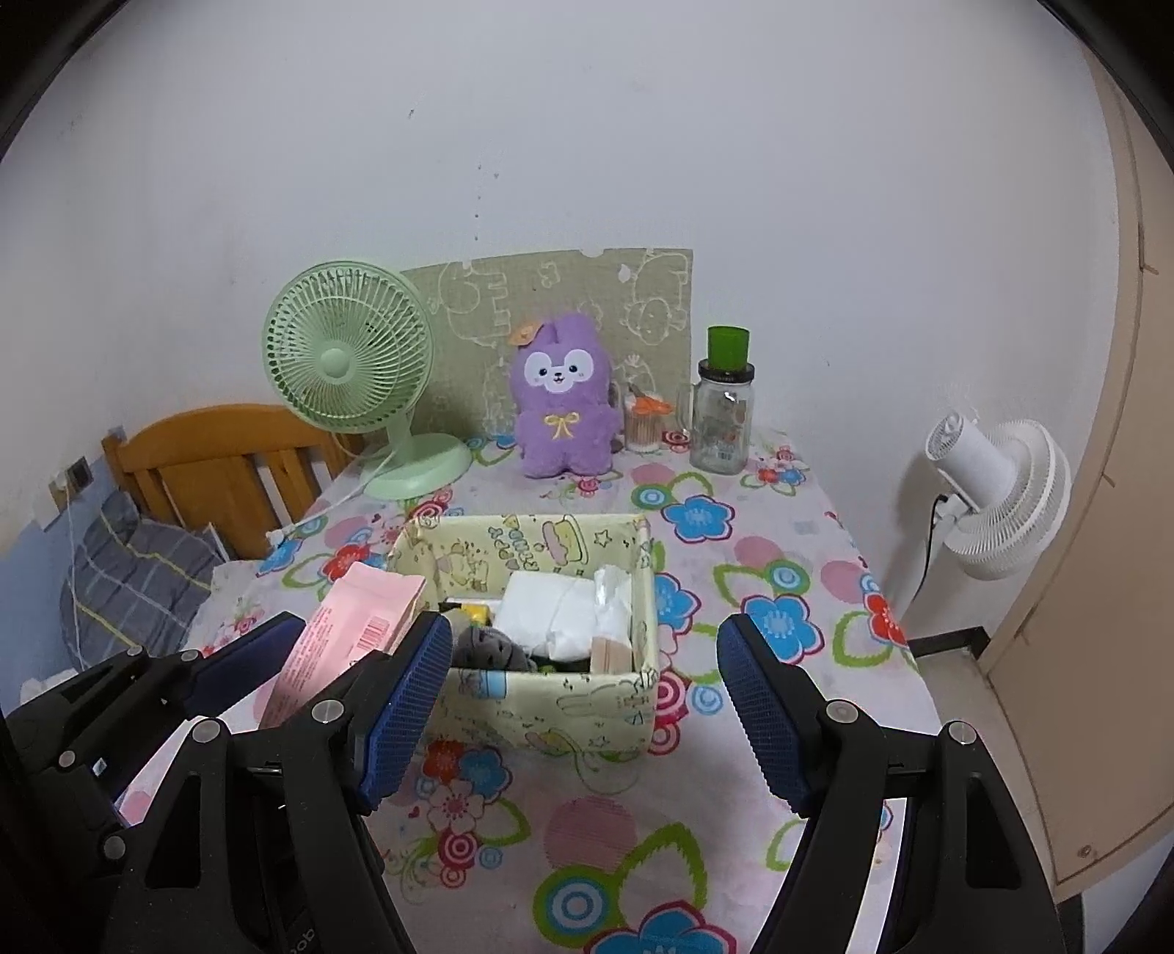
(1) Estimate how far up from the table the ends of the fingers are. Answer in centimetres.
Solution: 19.7 cm.
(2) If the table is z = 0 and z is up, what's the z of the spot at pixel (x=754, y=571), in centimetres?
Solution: 0.0 cm.
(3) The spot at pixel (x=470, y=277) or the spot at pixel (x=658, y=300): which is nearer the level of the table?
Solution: The spot at pixel (x=658, y=300).
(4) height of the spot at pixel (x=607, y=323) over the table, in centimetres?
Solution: 16.9 cm.
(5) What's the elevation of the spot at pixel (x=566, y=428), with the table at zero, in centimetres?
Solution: 6.5 cm.
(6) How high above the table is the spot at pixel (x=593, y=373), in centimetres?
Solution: 12.0 cm.
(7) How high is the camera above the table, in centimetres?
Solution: 29.9 cm.
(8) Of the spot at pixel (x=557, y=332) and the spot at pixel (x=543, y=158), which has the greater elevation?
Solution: The spot at pixel (x=543, y=158).
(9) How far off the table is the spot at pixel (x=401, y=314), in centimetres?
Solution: 24.1 cm.
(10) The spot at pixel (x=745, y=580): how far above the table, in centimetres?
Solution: 0.0 cm.
